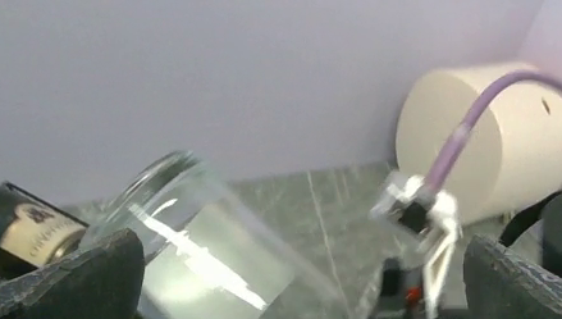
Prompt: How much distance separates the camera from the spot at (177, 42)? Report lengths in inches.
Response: ~27.8 inches

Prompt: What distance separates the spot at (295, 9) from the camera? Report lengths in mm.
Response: ~739 millimetres

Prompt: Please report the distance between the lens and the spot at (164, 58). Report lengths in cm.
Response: ~71.4 centimetres

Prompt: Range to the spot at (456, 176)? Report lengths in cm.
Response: ~82.2 centimetres

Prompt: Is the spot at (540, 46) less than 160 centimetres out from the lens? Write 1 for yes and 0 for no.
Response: 1

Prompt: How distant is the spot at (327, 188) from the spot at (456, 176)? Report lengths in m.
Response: ~0.214 metres

